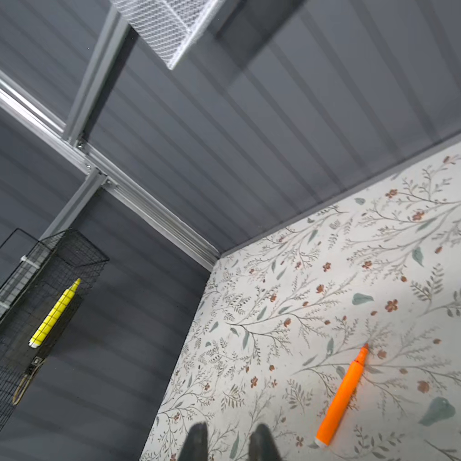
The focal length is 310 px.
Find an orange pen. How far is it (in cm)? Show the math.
Pixel: (327, 429)
Edges: (320, 445), (367, 344)
Span in the image = √((367 − 320)² + (445 − 344)²) = 111 px
Real span ≈ 12.1 cm
Depth = focal length × real span ÷ span in the image = 310 × 12.1 ÷ 111 = 33.8 cm
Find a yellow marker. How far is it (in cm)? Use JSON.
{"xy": [69, 294], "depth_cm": 52.4}
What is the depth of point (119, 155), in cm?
74.3
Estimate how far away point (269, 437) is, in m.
0.08
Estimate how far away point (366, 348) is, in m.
0.37
